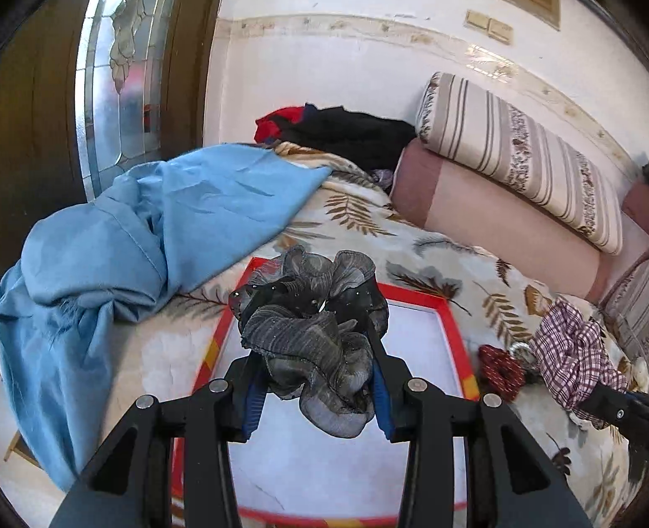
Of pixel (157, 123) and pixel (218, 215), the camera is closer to pixel (218, 215).
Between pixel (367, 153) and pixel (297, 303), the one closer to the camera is pixel (297, 303).
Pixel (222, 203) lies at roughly 16.7 inches from the camera.
